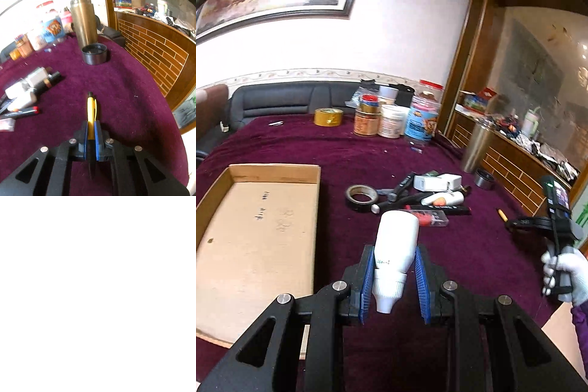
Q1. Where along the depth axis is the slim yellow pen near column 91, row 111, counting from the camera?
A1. roughly 138 mm

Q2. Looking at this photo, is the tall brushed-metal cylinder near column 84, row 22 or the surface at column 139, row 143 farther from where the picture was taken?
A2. the tall brushed-metal cylinder near column 84, row 22

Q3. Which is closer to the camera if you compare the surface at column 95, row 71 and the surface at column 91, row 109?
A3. the surface at column 91, row 109

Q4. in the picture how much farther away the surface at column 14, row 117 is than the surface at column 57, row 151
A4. roughly 82 mm

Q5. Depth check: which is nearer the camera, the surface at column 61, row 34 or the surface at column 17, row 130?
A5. the surface at column 17, row 130

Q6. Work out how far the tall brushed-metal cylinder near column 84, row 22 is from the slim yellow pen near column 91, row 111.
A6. roughly 230 mm

